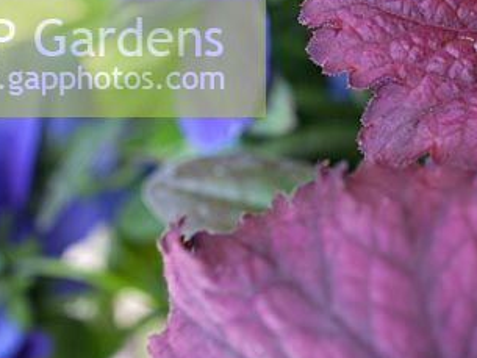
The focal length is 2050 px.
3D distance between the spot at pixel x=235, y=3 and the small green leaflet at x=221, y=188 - 1.4 in
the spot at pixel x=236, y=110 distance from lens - 14.9 in
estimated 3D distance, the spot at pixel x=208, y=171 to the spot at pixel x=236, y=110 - 0.6 in
